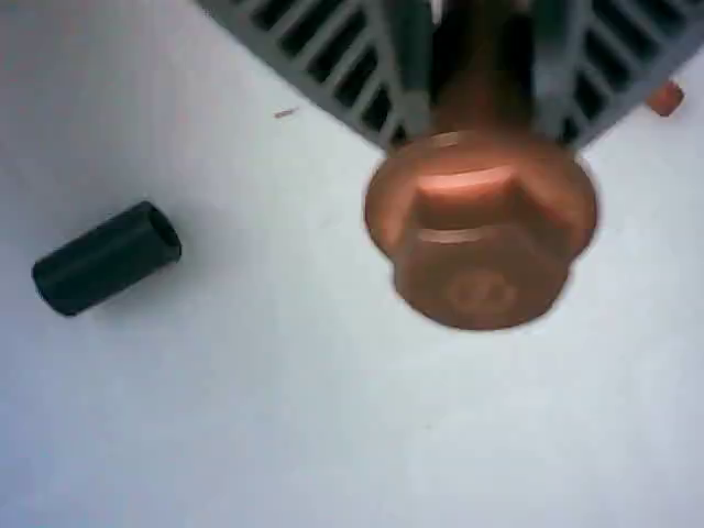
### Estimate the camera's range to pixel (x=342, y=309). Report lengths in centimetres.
Approximately 28.3 centimetres

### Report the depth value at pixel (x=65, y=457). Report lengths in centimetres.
Approximately 27.2 centimetres

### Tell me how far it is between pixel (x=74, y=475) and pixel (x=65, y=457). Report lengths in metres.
Approximately 0.011 metres

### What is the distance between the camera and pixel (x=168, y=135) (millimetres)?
Approximately 280 millimetres

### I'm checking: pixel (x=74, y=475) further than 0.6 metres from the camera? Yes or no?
No

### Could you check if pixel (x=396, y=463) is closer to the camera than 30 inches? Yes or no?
Yes

